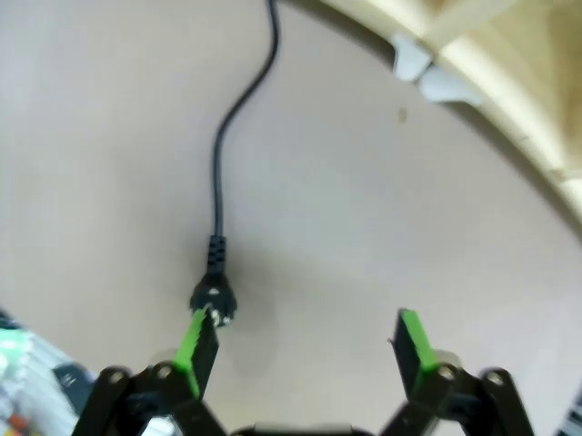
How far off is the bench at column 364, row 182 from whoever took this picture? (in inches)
11.3in
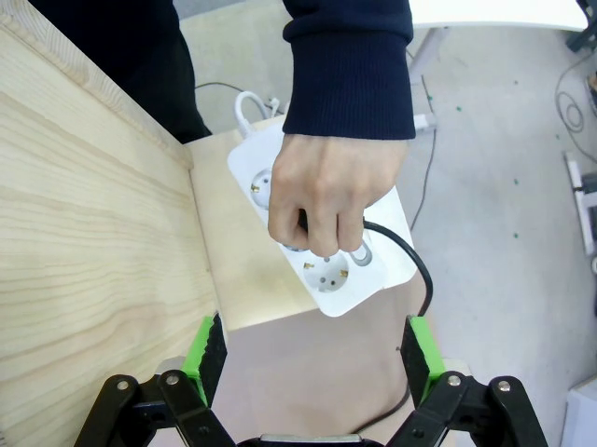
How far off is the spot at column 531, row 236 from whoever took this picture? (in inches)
51.1in
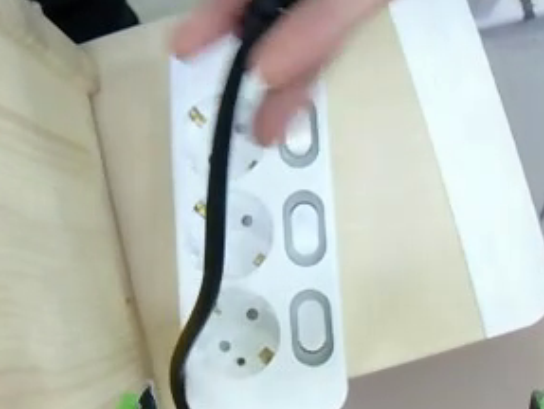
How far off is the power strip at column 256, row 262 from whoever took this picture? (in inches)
11.4in
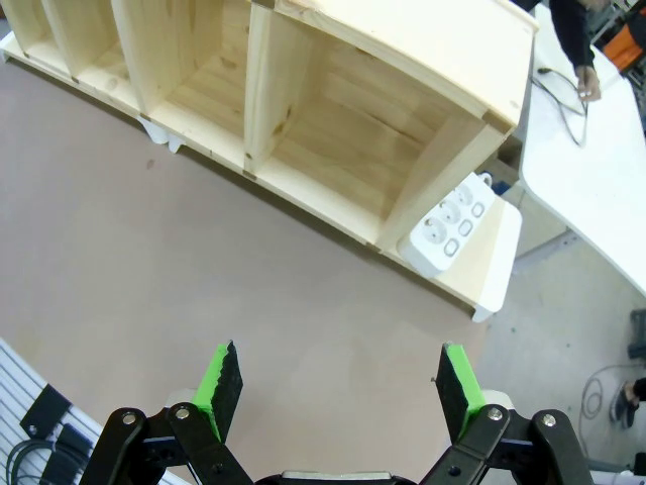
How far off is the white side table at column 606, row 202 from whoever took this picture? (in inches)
30.1in
